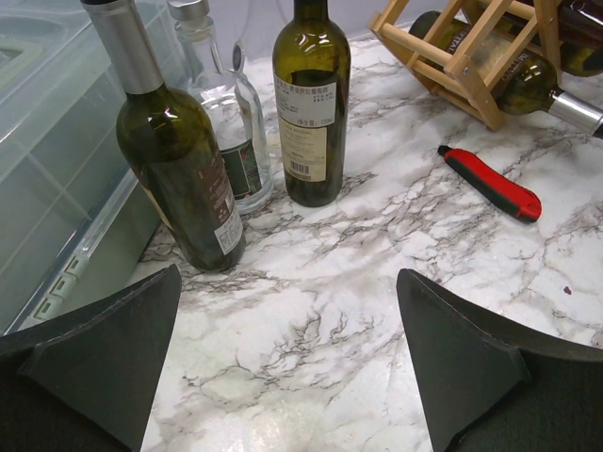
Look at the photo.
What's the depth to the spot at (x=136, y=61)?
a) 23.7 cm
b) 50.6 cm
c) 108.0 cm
a)
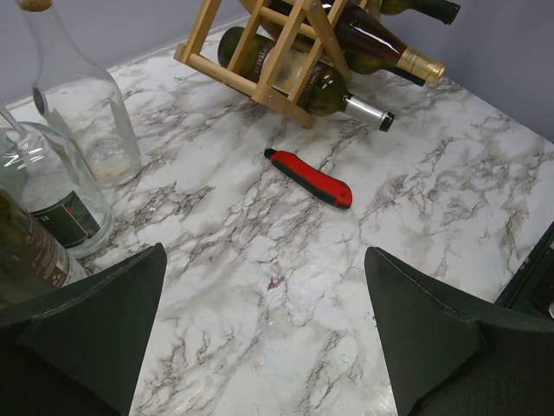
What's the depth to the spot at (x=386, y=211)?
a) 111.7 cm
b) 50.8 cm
b)
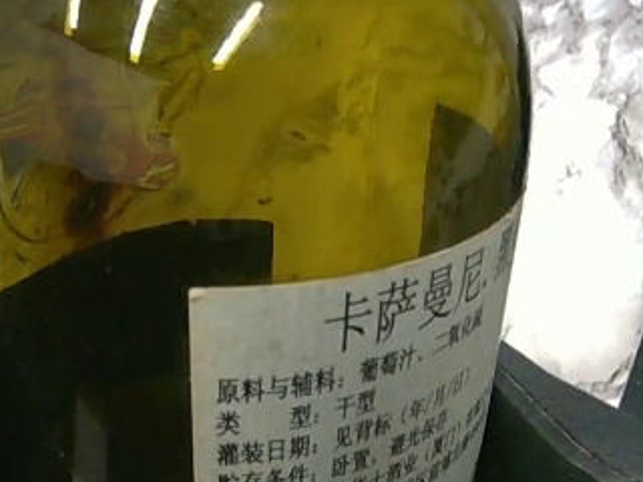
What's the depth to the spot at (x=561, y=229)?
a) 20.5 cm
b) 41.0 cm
b)
